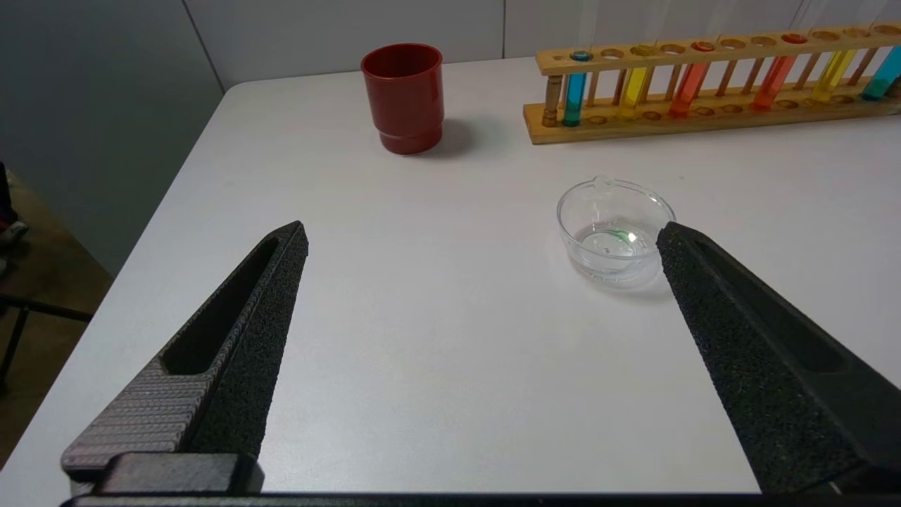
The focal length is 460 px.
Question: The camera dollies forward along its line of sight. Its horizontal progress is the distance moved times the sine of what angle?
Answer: 42 deg

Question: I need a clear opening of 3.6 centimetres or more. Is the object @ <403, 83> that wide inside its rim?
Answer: Yes

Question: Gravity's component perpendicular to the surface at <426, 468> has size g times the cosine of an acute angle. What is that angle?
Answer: 0 deg

